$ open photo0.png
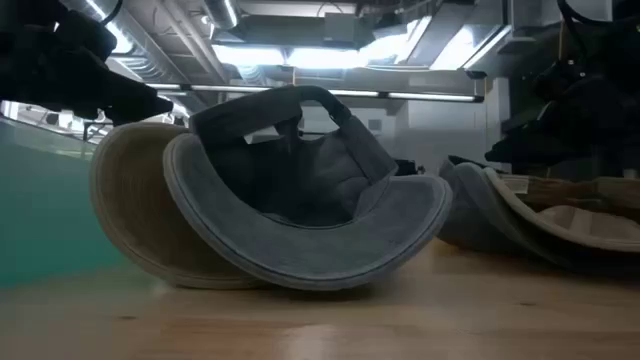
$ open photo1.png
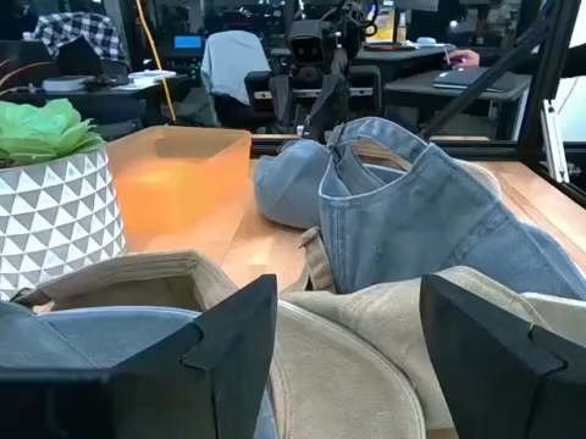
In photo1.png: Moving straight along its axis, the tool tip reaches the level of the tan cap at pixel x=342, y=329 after 8.1 cm.
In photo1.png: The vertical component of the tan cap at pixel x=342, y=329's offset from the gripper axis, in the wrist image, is 6.9 cm down.
